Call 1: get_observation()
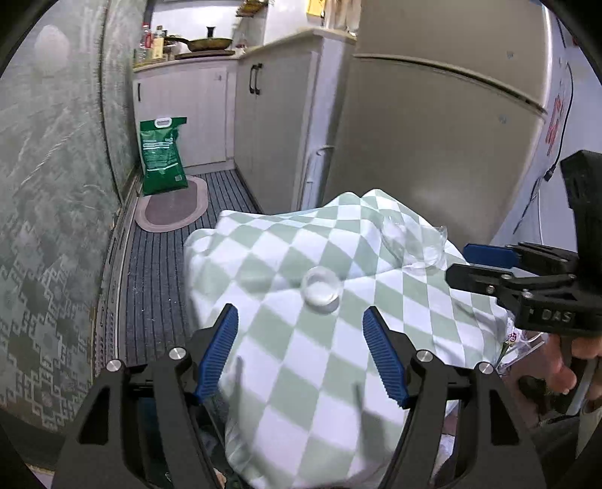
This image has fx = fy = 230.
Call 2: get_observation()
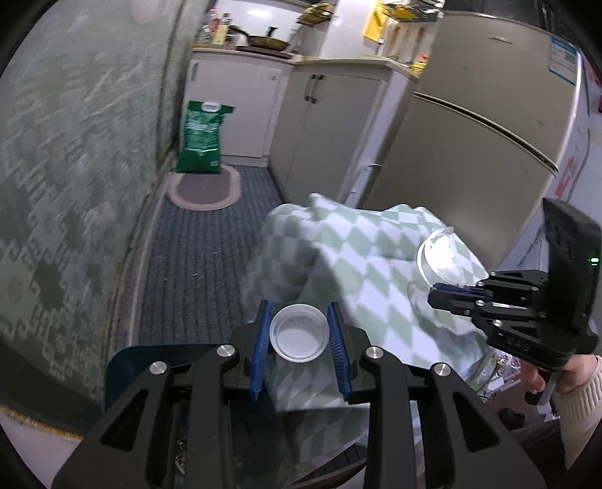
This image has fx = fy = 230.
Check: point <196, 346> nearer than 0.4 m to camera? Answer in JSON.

{"result": true}

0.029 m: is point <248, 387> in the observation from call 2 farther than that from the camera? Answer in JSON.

{"result": true}

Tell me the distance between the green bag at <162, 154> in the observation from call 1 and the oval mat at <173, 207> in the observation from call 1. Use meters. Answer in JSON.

{"result_m": 0.324}

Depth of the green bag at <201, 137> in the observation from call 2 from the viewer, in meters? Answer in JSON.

{"result_m": 1.084}

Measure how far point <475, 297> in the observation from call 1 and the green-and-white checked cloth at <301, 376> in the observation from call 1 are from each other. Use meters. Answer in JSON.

{"result_m": 0.204}

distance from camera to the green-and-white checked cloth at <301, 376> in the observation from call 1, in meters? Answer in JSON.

{"result_m": 0.130}

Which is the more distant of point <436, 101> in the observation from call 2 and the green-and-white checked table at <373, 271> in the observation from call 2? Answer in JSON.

{"result": "point <436, 101> in the observation from call 2"}

